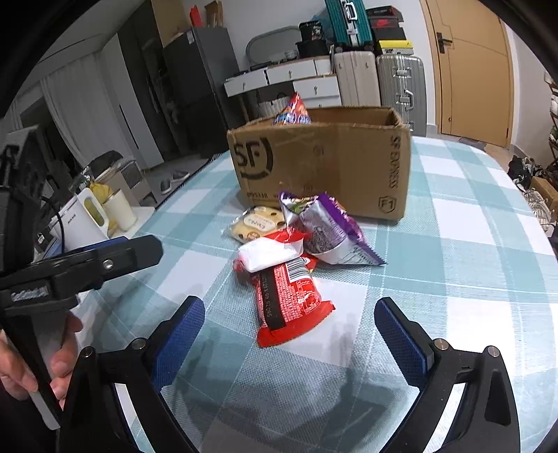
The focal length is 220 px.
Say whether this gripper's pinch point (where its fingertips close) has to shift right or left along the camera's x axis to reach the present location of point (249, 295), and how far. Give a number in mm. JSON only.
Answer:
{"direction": "left", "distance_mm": 39}

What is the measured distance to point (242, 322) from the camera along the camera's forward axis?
176 millimetres

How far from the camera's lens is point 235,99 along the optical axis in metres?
1.78

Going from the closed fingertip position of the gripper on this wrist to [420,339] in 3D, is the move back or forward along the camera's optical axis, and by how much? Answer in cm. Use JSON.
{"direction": "back", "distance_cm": 6.1}

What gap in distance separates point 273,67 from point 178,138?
1.55m

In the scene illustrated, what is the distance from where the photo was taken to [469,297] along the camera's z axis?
13.4 centimetres

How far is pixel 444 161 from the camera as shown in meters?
0.30

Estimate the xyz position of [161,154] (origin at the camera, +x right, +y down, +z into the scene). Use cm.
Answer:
(-181.2, -125.1, 245.9)

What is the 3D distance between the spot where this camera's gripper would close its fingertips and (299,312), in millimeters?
20

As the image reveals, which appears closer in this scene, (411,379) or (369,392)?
(411,379)

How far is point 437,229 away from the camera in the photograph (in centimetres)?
19.8

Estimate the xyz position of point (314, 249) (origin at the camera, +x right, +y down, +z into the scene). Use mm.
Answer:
(21, 6, 177)

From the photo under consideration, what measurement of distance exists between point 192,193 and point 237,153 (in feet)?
0.75

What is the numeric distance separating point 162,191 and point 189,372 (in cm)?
209.2

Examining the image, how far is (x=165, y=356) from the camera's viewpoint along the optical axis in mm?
64

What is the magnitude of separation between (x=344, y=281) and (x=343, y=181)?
0.10 metres

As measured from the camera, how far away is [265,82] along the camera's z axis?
1.38 meters

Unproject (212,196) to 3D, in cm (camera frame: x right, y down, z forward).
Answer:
(-14.1, -8.5, 37.2)

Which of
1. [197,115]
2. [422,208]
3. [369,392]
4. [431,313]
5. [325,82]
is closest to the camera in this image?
[369,392]

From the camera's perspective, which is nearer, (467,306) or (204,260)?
(467,306)

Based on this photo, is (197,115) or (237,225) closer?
(237,225)

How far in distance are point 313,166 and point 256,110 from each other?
189.1cm

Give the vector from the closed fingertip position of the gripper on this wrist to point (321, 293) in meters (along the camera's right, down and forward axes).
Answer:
(0.027, 0.008, 0.051)

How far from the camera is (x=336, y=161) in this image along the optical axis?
0.632ft

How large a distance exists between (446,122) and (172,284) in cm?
239.1

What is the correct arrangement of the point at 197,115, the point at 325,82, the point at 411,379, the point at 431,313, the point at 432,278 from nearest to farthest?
the point at 411,379, the point at 431,313, the point at 432,278, the point at 325,82, the point at 197,115

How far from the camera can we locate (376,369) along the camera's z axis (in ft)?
0.40
